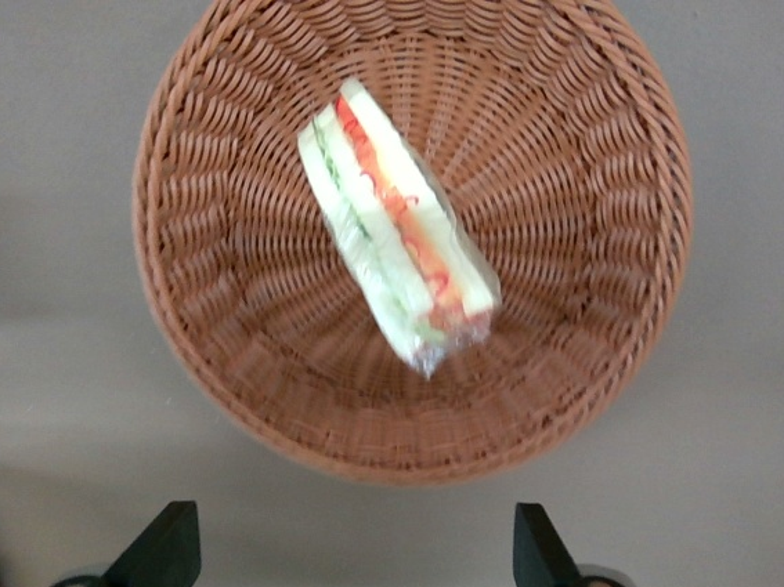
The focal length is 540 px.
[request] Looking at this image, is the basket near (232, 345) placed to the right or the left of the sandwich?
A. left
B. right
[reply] A
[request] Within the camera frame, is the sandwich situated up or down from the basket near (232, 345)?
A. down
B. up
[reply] B
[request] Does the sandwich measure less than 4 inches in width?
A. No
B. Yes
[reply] B
